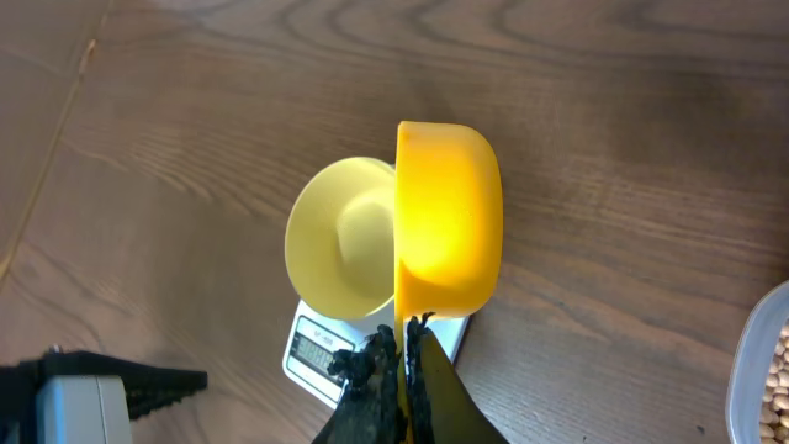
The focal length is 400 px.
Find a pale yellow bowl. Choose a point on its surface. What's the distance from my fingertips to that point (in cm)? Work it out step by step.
Where the fingertips would meet: at (389, 366), depth ≈ 9.5 cm
Pale yellow bowl: at (338, 233), depth ≈ 34.4 cm
Forward = object depth - fingertip depth = 34.4 - 9.5 = 24.9 cm
Right of the fingertips ≈ -4.5 cm
Down from the fingertips ≈ -2.3 cm
Distance = √(forward² + right² + down²) = √(24.9² + (-4.5)² + (-2.3)²) = 25.4 cm
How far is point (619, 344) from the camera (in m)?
0.267
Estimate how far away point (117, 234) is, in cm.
59.5
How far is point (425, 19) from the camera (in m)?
0.400
